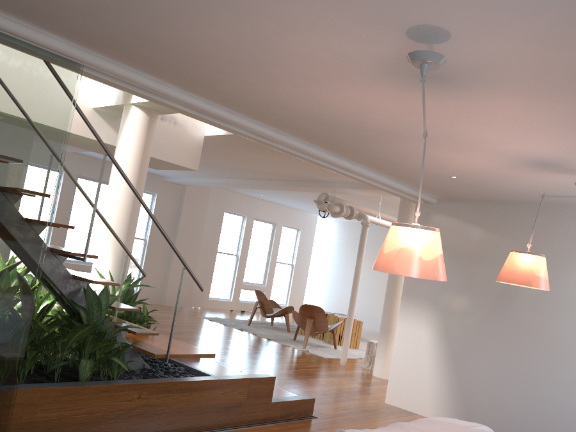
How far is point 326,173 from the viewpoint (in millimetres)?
8083

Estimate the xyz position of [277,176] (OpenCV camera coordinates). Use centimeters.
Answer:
(-17, -64, 927)

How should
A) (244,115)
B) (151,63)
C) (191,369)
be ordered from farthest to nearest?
1. (191,369)
2. (244,115)
3. (151,63)

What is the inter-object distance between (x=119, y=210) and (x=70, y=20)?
266 centimetres

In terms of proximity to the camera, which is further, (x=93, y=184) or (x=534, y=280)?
(x=93, y=184)

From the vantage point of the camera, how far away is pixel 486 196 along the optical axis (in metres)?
5.67

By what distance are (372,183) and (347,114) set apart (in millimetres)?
2128

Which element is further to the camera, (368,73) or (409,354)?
(409,354)

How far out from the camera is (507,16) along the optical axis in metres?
2.03

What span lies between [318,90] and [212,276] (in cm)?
1051

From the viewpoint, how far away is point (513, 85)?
8.72 ft

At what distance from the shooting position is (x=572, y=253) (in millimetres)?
5285

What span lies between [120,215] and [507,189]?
3569 millimetres

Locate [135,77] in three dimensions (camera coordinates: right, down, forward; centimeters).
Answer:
(-93, -84, 348)

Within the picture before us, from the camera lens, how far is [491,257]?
580cm

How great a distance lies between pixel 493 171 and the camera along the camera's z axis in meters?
4.51

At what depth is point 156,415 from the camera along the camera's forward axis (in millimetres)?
3968

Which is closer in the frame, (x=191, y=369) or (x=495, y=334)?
(x=191, y=369)

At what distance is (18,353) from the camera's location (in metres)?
3.17

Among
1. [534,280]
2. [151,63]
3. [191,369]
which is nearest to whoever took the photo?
[151,63]

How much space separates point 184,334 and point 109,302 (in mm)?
4995

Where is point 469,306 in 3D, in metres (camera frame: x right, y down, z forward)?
(1.88, 0.94, 5.86)

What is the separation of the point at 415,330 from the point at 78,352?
372cm
